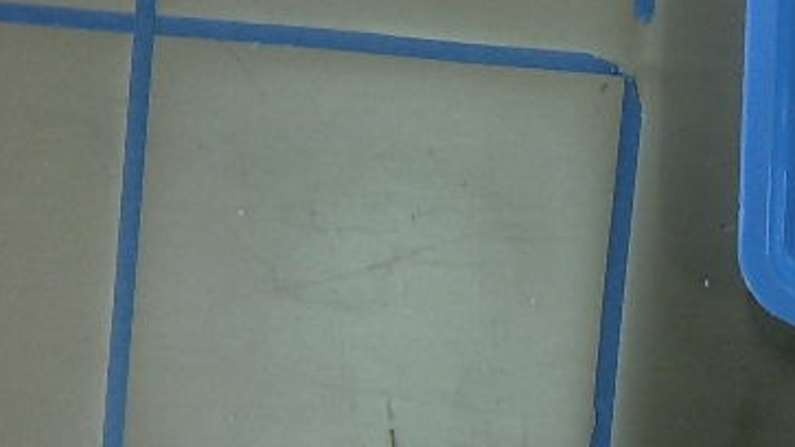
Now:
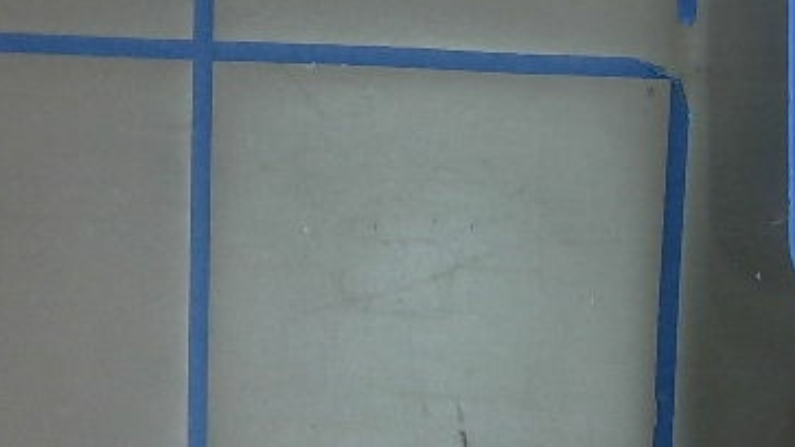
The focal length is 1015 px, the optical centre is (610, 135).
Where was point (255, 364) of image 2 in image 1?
[180, 351]
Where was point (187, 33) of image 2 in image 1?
[129, 7]
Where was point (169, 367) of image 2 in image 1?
[92, 349]
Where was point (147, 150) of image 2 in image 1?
[83, 123]
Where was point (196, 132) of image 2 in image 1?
[133, 107]
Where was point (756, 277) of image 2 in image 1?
[703, 284]
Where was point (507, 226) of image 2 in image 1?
[448, 219]
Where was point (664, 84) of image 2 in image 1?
[618, 81]
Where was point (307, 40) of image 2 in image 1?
[254, 18]
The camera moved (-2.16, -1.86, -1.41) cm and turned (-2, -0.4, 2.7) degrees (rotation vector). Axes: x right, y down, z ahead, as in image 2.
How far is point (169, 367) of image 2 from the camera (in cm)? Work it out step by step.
Same point in image 1: (92, 349)
Lens distortion: small
Without the rotation = (92, 349) rotated by (2, 0.4, -2.7) degrees = (114, 335)
Parallax in x = 114 − 169 = -55 px
Pixels from centre = 114 − 610 = -496 px
Depth = (focal length × move right − pixels from centre × move ahead) ÷ parallax = (1015 × (-2.16) − (-496) × (-1.41)) ÷ (-55) = (-2192.4 − 699.36) ÷ (-55) = -2891.76 ÷ (-55) = 52.6 cm
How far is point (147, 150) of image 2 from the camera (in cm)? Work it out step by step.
Same point in image 1: (83, 123)
Lens distortion: small
Without the rotation = (83, 123) rotated by (2, 0.4, -2.7) degrees = (91, 112)
Parallax in x = 91 − 147 = -56 px
Pixels from centre = 91 − 610 = -519 px
Depth = (focal length × move right − pixels from centre × move ahead) ÷ parallax = (1015 × (-2.16) − (-519) × (-1.41)) ÷ (-56) = (-2192.4 − 731.79) ÷ (-56) = -2924.19 ÷ (-56) = 52.2 cm
